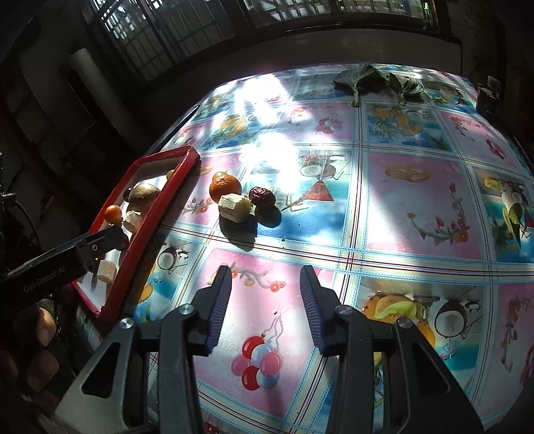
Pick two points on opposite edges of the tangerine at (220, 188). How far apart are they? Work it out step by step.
True size ≈ 3.4 cm
Opposite edges: (209, 193), (239, 181)
Size in the image = sqrt((239 - 209)^2 + (193 - 181)^2) = 32 px
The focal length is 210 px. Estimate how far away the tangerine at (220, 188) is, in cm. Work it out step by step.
Distance = focal length * true size / size in the image = 210 * 3.4 / 32 = 22.3 cm
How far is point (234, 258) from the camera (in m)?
0.194
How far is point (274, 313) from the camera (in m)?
0.150
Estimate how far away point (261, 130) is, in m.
0.317
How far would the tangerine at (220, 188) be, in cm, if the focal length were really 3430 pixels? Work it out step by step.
Distance = focal length * true size / size in the image = 3430 * 3.4 / 32 = 364.4 cm
